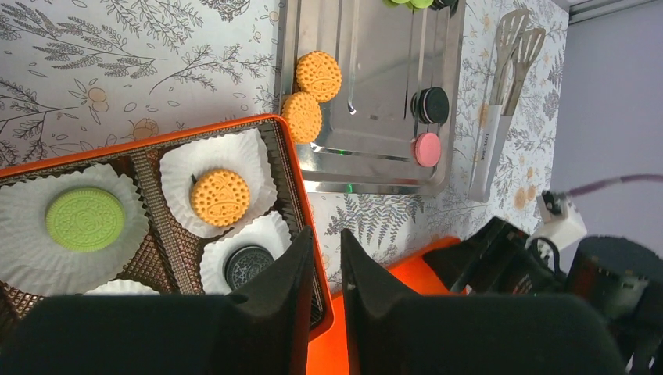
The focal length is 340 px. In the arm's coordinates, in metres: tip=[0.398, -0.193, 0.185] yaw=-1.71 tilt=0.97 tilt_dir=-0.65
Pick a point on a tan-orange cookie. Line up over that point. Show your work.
Tan-orange cookie: at (222, 194)
Where the gripper would land: (220, 202)
Error right in the picture: about 0.002 m
Error up in the picture: about 0.006 m
Picture right, in the arm's axes = (cos(yaw), sin(yaw)) = (cos(-1.71), sin(-1.71)) = (-0.139, -0.990)
Picture up, in the arm's axes = (-sin(yaw), cos(yaw)) = (0.990, -0.139)
Move = error right * picture right + error up * picture up = 0.002 * (-0.139, -0.990) + 0.006 * (0.990, -0.139) = (0.006, -0.003) m
New position = tip + move = (0.398, -0.193) + (0.006, -0.003) = (0.404, -0.196) m
Length of the move = sqrt(0.006^2 + (-0.003)^2) = 0.007 m
Lined up already (within 0.02 m)? 0.007 < 0.02, so yes
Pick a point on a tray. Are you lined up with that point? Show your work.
Tray: at (164, 265)
Where the gripper would land: (220, 202)
Error right in the picture: about -0.043 m
Error up in the picture: about -0.047 m
Picture right, in the arm's axes = (cos(yaw), sin(yaw)) = (cos(-1.71), sin(-1.71)) = (-0.139, -0.990)
Picture up, in the arm's axes = (-sin(yaw), cos(yaw)) = (0.990, -0.139)
Move = error right * picture right + error up * picture up = -0.043 * (-0.139, -0.990) + (-0.047) * (0.990, -0.139) = (-0.041, 0.049) m
New position = tip + move = (0.398, -0.193) + (-0.041, 0.049) = (0.357, -0.144) m
Length of the move = sqrt((-0.041)^2 + 0.049^2) = 0.064 m
Lined up (within 0.02 m)? 0.064 >= 0.02, so no
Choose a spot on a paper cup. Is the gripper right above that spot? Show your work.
Paper cup: at (44, 269)
Where the gripper would land: (220, 202)
Error right in the picture: about -0.116 m
Error up in the picture: about -0.038 m
Picture right, in the arm's axes = (cos(yaw), sin(yaw)) = (cos(-1.71), sin(-1.71)) = (-0.139, -0.990)
Picture up, in the arm's axes = (-sin(yaw), cos(yaw)) = (0.990, -0.139)
Move = error right * picture right + error up * picture up = -0.116 * (-0.139, -0.990) + (-0.038) * (0.990, -0.139) = (-0.021, 0.120) m
New position = tip + move = (0.398, -0.193) + (-0.021, 0.120) = (0.377, -0.073) m
Length of the move = sqrt((-0.021)^2 + 0.120^2) = 0.122 m
Lined up (within 0.02 m)? 0.122 >= 0.02, so no
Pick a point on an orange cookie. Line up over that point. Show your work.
Orange cookie: at (302, 113)
Where the gripper would land: (220, 202)
Error right in the picture: about 0.077 m
Error up in the picture: about 0.079 m
Picture right, in the arm's axes = (cos(yaw), sin(yaw)) = (cos(-1.71), sin(-1.71)) = (-0.139, -0.990)
Picture up, in the arm's axes = (-sin(yaw), cos(yaw)) = (0.990, -0.139)
Move = error right * picture right + error up * picture up = 0.077 * (-0.139, -0.990) + 0.079 * (0.990, -0.139) = (0.068, -0.087) m
New position = tip + move = (0.398, -0.193) + (0.068, -0.087) = (0.466, -0.280) m
Length of the move = sqrt(0.068^2 + (-0.087)^2) = 0.110 m
Lined up already (within 0.02 m)? 0.110 >= 0.02, so no
